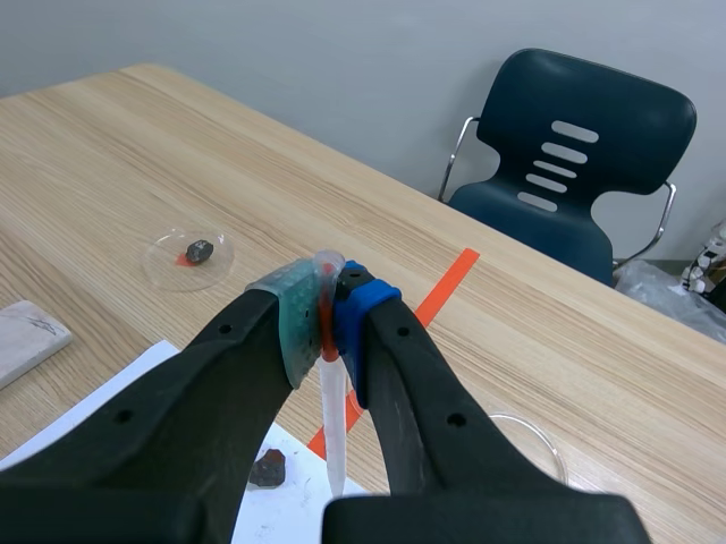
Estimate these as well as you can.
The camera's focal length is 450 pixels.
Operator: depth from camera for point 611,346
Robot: Roughly 48.5 centimetres from the viewpoint.
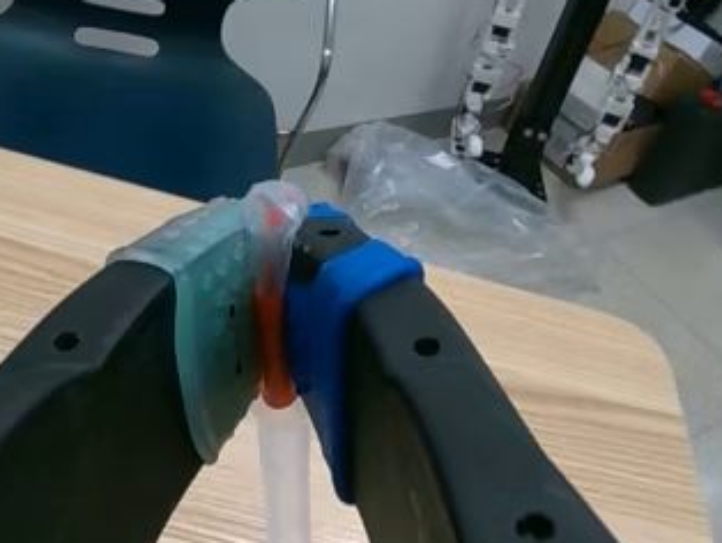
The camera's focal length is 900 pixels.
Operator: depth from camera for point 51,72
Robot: Roughly 109.6 centimetres from the viewpoint.
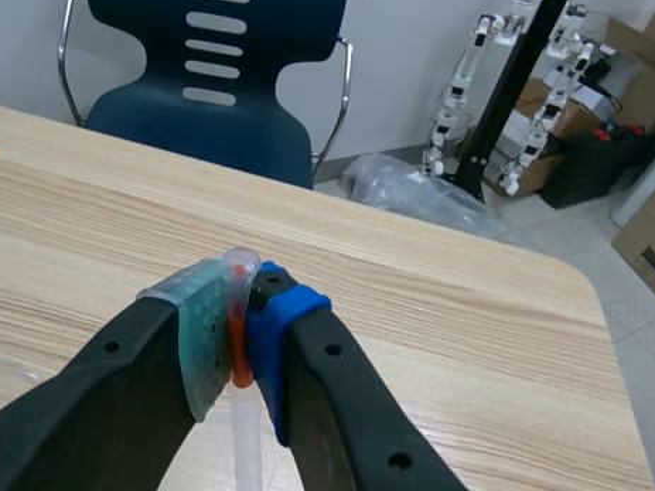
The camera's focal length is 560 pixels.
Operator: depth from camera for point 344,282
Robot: Roughly 42.9 centimetres from the viewpoint.
